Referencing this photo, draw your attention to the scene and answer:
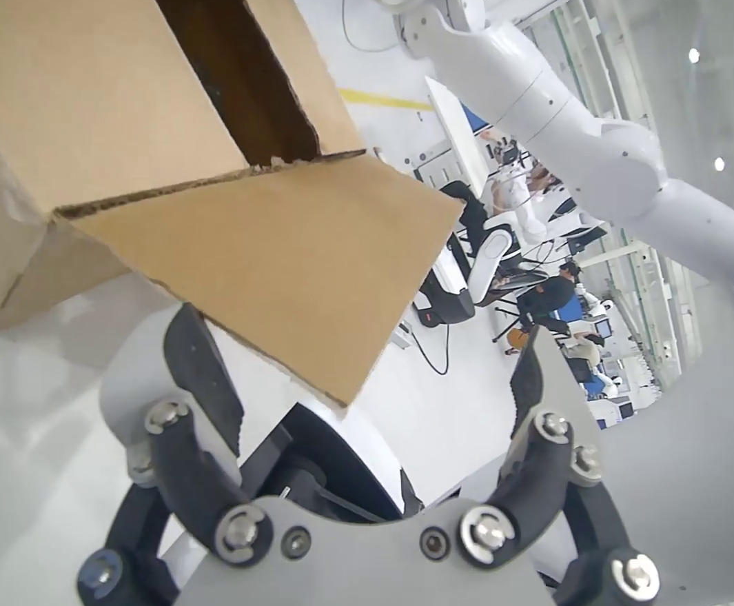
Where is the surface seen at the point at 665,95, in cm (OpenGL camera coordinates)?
(483.1, 337.7, -498.5)

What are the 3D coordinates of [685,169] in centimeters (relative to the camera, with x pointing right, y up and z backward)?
(532.4, 223.7, -519.3)

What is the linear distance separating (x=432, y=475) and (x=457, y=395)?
29.98 inches

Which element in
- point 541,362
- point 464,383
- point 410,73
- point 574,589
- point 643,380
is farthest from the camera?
point 643,380

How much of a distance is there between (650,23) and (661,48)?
421mm

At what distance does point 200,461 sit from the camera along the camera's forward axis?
2.73 inches

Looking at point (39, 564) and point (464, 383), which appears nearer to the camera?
point (39, 564)

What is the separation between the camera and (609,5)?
483.5 centimetres

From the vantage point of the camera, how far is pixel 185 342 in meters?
0.09

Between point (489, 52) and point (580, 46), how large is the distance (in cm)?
723.7

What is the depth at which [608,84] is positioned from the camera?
5.31 metres

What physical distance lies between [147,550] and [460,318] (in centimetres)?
215.9

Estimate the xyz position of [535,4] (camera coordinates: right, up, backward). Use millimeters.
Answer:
(2621, 4665, -4905)

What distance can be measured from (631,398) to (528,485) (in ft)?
23.32

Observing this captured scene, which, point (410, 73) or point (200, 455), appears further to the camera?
point (410, 73)

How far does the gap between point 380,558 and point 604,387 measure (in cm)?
628.2

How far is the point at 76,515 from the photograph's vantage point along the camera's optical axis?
20.4 cm

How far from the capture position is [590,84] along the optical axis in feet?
17.78

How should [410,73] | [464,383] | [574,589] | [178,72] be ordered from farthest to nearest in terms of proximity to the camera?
[410,73]
[464,383]
[178,72]
[574,589]

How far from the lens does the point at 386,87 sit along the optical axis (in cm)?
330.4

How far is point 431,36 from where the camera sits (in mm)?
369

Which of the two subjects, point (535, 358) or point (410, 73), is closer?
point (535, 358)

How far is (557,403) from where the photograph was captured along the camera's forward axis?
87mm
